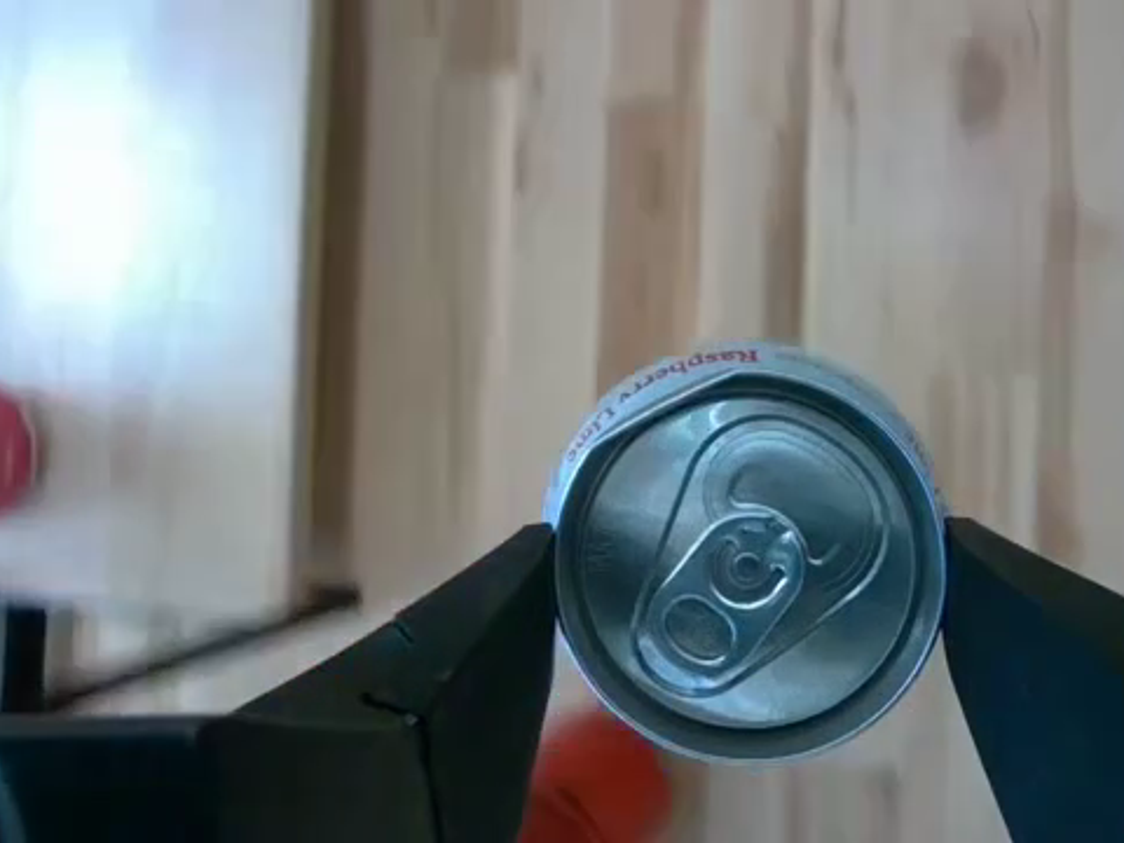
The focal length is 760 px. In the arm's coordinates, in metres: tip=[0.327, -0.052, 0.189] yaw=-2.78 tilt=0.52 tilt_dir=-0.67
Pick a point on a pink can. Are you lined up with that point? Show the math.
Pink can: at (748, 556)
Where the gripper would land: (747, 561)
Offset right in the picture ≈ 0.002 m
Offset up in the picture ≈ 0.002 m
Picture right, in the arm's axes = (cos(yaw), sin(yaw)) = (cos(-2.78), sin(-2.78)) = (-0.935, -0.354)
Picture up, in the arm's axes = (-sin(yaw), cos(yaw)) = (0.354, -0.935)
Move = offset right · picture right + offset up · picture up = 0.002 · (-0.935, -0.354) + 0.002 · (0.354, -0.935) = (-0.001, -0.003) m
Target = tip + move = (0.327, -0.052) + (-0.001, -0.003) = (0.326, -0.055) m
Distance to move = √((-0.001)² + (-0.003)²) = 0.003 m
Lined up (within 0.02 m)? 0.003 < 0.02, so yes
